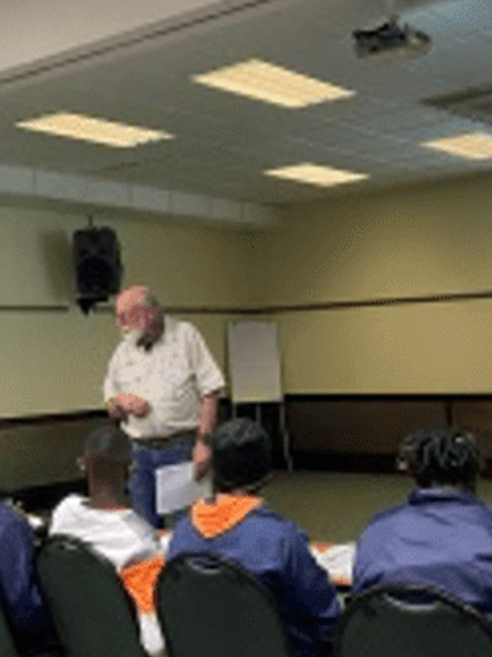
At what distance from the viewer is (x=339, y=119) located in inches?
260

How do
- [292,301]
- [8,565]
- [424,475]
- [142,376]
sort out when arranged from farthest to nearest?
[292,301] → [142,376] → [8,565] → [424,475]

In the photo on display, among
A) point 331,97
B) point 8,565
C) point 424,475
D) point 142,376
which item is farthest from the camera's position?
point 331,97

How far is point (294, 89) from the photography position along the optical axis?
585 cm

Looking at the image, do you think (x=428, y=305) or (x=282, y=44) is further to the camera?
(x=428, y=305)

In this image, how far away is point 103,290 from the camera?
8.63 m

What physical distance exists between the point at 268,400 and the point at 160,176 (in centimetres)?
301

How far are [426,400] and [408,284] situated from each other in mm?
1149

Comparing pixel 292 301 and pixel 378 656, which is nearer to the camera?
pixel 378 656

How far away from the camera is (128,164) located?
787cm

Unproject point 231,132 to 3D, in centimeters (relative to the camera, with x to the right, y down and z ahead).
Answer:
(-10, -138, 687)

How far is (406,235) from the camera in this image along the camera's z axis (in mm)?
9584

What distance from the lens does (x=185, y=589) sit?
2.40 meters

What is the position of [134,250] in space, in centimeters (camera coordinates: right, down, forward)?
(-107, -76, 956)

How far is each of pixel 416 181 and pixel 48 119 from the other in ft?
13.0

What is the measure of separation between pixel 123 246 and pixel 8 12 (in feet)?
16.8

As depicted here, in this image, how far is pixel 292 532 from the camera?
96.5 inches

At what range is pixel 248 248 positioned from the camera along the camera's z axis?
10.8 m

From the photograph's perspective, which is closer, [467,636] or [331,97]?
[467,636]

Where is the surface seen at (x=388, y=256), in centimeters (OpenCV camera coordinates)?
(142, -72, 973)

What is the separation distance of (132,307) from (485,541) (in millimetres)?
2727

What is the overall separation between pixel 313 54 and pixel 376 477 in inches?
210

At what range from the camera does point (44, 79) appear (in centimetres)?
452
